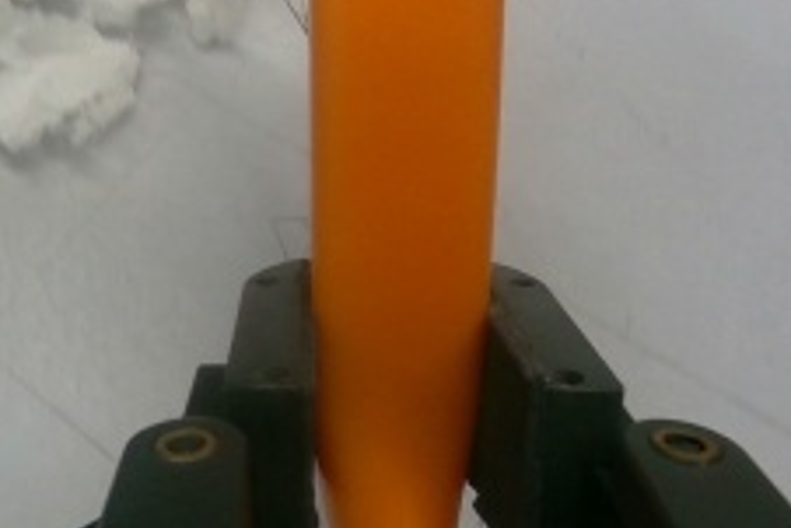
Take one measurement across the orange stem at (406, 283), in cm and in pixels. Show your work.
Actual size ≈ 2.1 cm
Endpoints: (313, 283), (488, 283)
Size in pixels = 488 - 313 = 175 px
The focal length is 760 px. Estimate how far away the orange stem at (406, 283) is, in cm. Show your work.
Distance from the camera = focal length * actual size / size in pixels = 760 * 2.1 / 175 = 9.1 cm
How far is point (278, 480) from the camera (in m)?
0.08
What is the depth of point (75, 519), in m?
0.17
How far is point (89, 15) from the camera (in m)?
0.23
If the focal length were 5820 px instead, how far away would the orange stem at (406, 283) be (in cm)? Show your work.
Distance from the camera = focal length * actual size / size in pixels = 5820 * 2.1 / 175 = 69.8 cm
